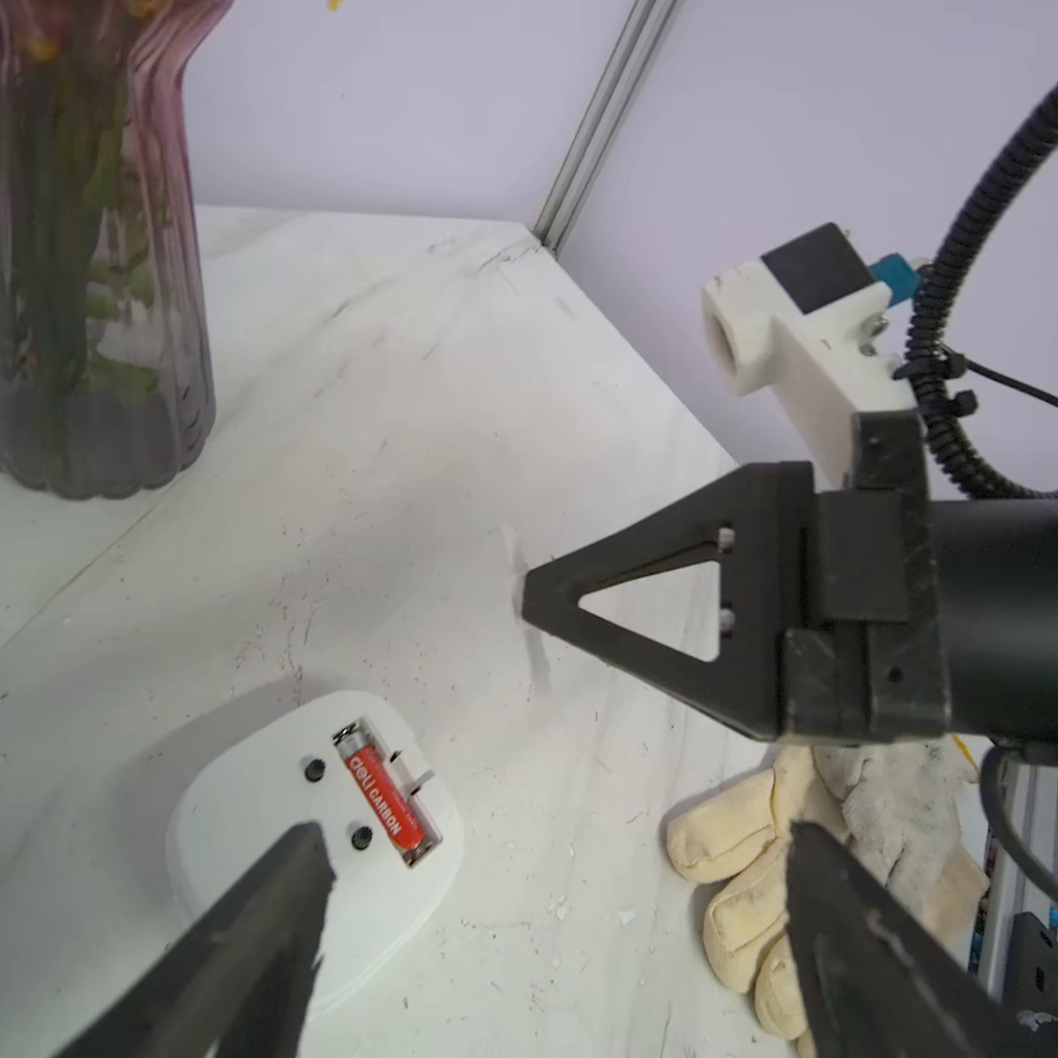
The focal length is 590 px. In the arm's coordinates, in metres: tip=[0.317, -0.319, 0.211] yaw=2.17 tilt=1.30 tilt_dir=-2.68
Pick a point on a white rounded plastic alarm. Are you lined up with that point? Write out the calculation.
White rounded plastic alarm: pixel (243, 815)
Where the gripper would land, going straight down: (327, 1032)
Gap right in the picture ≈ -0.051 m
Gap up in the picture ≈ 0.048 m
Picture right, in the arm's axes = (cos(yaw), sin(yaw)) = (cos(2.17), sin(2.17)) = (-0.564, 0.826)
Picture up, in the arm's axes = (-sin(yaw), cos(yaw)) = (-0.826, -0.564)
Move = gap right * picture right + gap up * picture up = -0.051 * (-0.564, 0.826) + 0.048 * (-0.826, -0.564) = (-0.011, -0.069) m
Target = tip + move = (0.317, -0.319) + (-0.011, -0.069) = (0.306, -0.388) m
Length of the move = sqrt((-0.011)^2 + (-0.069)^2) = 0.070 m
Lined up (within 0.02 m)? 0.070 >= 0.02, so no
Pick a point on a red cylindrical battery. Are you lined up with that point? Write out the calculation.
Red cylindrical battery: pixel (387, 793)
Where the gripper would land, going straight down: (327, 1032)
Gap right in the picture ≈ -0.003 m
Gap up in the picture ≈ 0.066 m
Picture right, in the arm's axes = (cos(yaw), sin(yaw)) = (cos(2.17), sin(2.17)) = (-0.564, 0.826)
Picture up, in the arm's axes = (-sin(yaw), cos(yaw)) = (-0.826, -0.564)
Move = gap right * picture right + gap up * picture up = -0.003 * (-0.564, 0.826) + 0.066 * (-0.826, -0.564) = (-0.053, -0.040) m
Target = tip + move = (0.317, -0.319) + (-0.053, -0.040) = (0.264, -0.359) m
Length of the move = sqrt((-0.053)^2 + (-0.040)^2) = 0.066 m
Lined up (within 0.02 m)? 0.066 >= 0.02, so no
